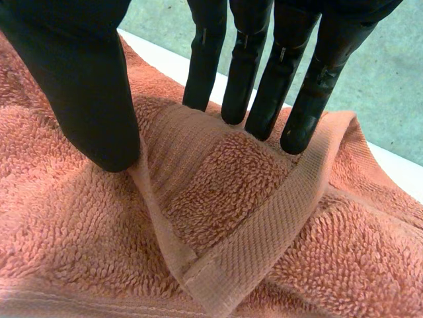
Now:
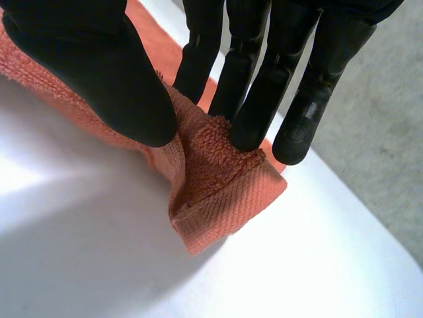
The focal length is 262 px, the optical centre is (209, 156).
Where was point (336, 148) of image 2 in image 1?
[375, 122]
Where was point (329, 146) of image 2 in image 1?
[366, 123]
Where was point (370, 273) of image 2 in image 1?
out of view
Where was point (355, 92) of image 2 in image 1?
[372, 58]
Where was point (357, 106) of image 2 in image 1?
[380, 71]
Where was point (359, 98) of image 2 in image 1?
[379, 62]
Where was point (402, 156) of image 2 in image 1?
out of view
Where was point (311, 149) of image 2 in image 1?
hidden
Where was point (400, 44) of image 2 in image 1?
out of view
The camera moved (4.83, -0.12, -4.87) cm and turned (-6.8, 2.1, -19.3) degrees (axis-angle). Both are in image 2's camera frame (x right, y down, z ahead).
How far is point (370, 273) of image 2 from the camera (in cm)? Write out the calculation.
In image 1: out of view, so can't triangulate
Depth ≈ 39.0 cm
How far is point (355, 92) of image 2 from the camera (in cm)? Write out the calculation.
In image 1: (372, 58)
Lens distortion: small
Corrected for the turn = (372, 58) rotated by (6.8, -2.1, 19.3) degrees = (394, 85)
Parallax in x = 394 − 355 = 39 px
Pixels from centre = 394 − 209 = 185 px
Depth = (focal length × move right − pixels from centre × move ahead) ÷ parallax = (262 × 4.83 − 185 × (-4.87)) ÷ 39 = (1265.46 − (-900.95)) ÷ 39 = 2166.41 ÷ 39 = 55.5 cm
